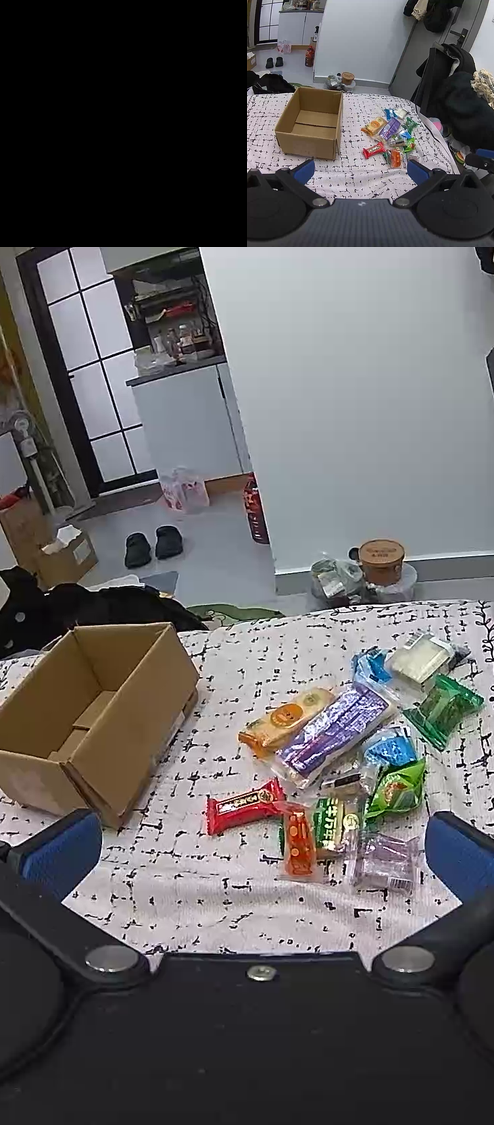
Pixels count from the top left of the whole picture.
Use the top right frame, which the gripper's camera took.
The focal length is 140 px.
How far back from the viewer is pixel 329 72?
1500 mm

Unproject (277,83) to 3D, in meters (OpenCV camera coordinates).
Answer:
(-0.812, -0.358, 1.015)

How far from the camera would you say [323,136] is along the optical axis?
17.17 inches

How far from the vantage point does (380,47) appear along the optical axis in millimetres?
1427

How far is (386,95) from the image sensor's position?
68.93 inches

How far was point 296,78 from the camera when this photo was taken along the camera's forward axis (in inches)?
57.75

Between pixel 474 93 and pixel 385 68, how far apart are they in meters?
1.29

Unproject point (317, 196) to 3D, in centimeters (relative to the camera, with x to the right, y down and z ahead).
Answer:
(-2.6, 3.7, 6.1)

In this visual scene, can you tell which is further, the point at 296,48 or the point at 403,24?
the point at 296,48

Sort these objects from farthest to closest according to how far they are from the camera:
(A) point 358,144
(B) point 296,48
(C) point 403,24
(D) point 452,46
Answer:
1. (B) point 296,48
2. (C) point 403,24
3. (D) point 452,46
4. (A) point 358,144

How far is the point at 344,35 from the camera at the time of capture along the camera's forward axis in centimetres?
122.4

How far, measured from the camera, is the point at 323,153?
34.7 centimetres

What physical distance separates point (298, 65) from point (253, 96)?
1.51 meters

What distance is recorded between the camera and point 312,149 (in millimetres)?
334

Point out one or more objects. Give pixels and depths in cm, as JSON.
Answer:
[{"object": "open cardboard box", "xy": [311, 123], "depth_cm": 45.6}, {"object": "patterned bed", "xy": [344, 176], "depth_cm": 34.9}, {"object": "snacks", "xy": [391, 136], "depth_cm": 49.5}]

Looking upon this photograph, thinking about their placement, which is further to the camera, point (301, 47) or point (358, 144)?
point (301, 47)

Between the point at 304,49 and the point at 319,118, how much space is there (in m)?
2.37

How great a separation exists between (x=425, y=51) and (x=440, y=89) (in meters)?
0.83
